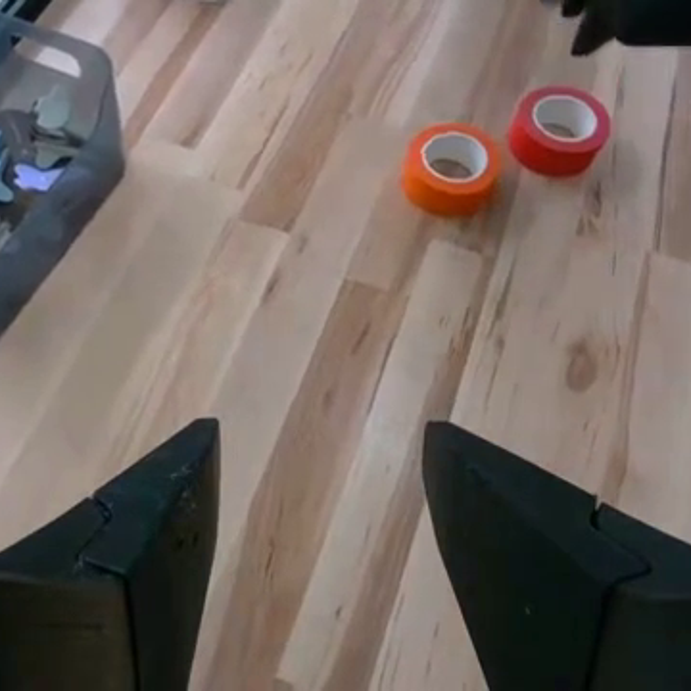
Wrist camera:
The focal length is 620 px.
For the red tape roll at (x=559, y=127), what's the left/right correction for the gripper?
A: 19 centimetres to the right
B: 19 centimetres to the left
A
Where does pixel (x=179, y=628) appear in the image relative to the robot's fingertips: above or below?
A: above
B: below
B
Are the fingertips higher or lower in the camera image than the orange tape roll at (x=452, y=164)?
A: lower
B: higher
A
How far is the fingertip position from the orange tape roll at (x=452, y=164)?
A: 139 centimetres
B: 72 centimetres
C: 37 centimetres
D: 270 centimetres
C
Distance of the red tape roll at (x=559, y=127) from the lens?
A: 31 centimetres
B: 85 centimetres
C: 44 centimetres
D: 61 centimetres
C
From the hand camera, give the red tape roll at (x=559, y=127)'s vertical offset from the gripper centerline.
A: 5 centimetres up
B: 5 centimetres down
A
